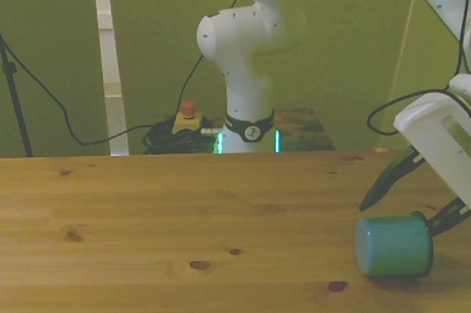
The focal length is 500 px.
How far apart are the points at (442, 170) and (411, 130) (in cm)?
6.6
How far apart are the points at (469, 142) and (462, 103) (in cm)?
5.3
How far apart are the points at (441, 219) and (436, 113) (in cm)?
14.2
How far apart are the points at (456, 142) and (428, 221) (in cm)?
11.6
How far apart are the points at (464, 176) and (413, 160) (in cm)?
6.2
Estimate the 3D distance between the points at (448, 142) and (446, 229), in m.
0.12
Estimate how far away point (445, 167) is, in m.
0.61
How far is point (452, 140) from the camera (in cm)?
59.5
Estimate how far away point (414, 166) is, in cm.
61.8
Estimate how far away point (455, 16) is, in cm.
70.6
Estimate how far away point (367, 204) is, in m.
0.64
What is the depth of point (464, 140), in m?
0.60
